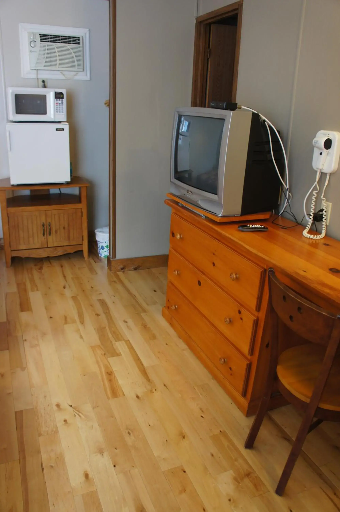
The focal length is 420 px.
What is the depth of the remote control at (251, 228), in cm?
212.1
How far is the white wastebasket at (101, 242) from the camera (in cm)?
388.9
